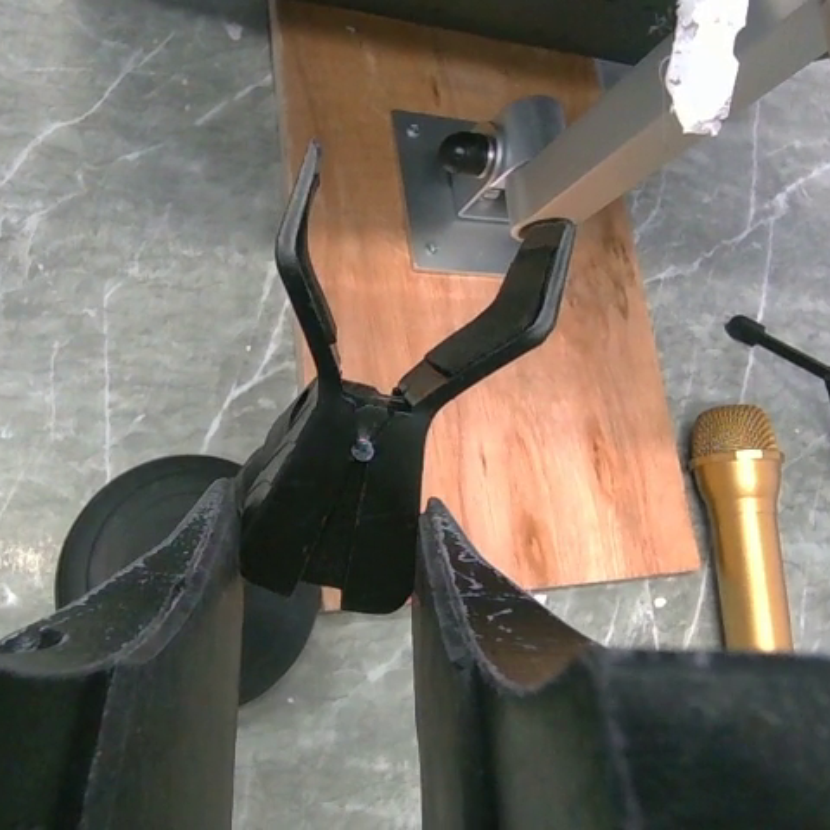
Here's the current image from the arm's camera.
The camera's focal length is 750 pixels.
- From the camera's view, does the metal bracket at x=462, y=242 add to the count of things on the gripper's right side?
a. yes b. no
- a
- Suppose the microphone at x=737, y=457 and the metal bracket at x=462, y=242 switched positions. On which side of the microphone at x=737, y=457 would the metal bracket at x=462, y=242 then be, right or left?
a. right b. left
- a
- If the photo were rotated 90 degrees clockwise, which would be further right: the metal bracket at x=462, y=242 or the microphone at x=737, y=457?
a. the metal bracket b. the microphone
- a
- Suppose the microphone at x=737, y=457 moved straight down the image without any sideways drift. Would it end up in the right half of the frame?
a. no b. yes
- b
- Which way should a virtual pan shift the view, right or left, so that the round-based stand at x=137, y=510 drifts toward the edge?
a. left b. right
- b
